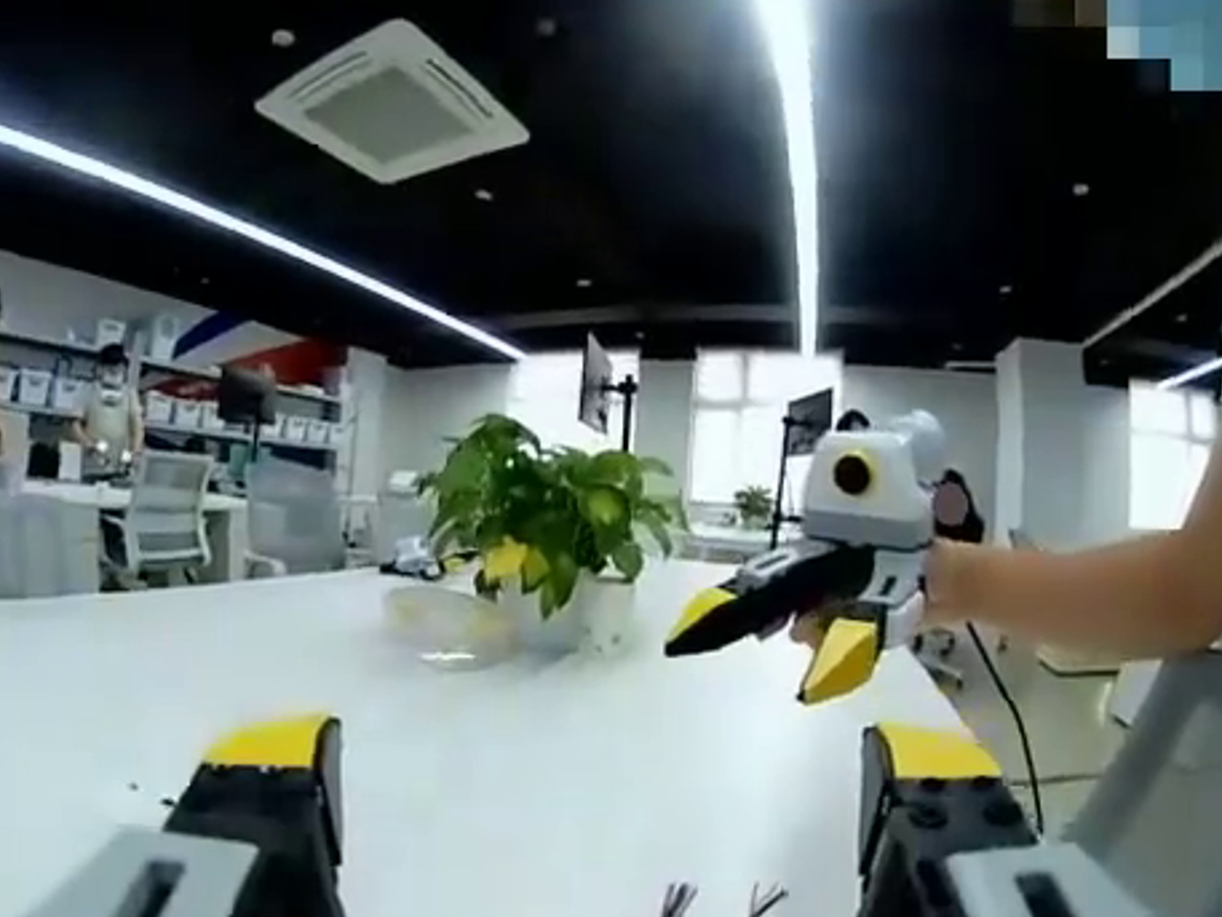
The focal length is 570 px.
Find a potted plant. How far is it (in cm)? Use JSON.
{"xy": [554, 522], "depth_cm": 71.5}
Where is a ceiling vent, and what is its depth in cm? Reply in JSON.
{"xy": [389, 102], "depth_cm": 198.2}
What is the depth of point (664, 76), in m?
2.053
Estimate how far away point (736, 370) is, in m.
5.856
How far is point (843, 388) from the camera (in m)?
5.621
